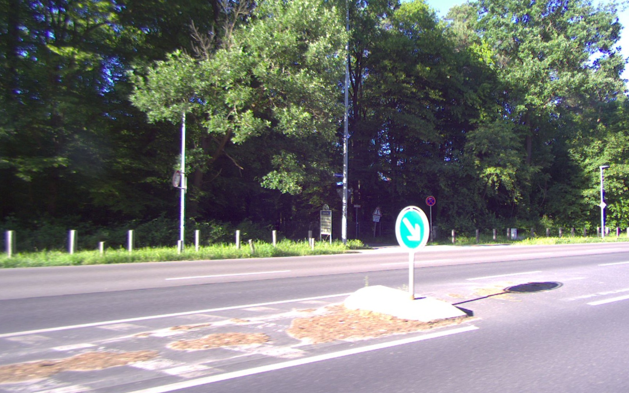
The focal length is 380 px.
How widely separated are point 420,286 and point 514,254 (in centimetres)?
772

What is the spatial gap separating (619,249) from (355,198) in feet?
61.2

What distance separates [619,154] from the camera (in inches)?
1289

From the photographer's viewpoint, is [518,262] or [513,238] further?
[513,238]

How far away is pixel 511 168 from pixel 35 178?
27.5 metres

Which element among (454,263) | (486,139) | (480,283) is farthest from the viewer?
(486,139)

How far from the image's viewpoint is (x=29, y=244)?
14.9 meters

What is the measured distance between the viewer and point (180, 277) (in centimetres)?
841

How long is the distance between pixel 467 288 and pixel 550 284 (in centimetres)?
207

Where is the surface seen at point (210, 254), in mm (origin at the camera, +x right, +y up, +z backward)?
(-3301, -1779, -12464)

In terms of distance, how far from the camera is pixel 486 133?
25.9m

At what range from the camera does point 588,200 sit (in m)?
30.4

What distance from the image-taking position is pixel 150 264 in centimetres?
1024

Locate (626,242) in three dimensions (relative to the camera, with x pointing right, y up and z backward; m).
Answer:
(17.34, -2.42, -20.16)

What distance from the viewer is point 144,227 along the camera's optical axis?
17.1m

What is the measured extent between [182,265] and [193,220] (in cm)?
759

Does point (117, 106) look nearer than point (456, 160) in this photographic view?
Yes

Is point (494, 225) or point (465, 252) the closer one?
point (465, 252)

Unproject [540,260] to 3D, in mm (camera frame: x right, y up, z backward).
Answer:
(7163, -1946, -11644)

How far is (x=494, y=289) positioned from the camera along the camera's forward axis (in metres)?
7.18

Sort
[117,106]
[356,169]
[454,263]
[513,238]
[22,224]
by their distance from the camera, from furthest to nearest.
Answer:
[356,169] → [513,238] → [117,106] → [22,224] → [454,263]

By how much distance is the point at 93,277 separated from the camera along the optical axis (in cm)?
819

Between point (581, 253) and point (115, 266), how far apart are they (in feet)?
51.4
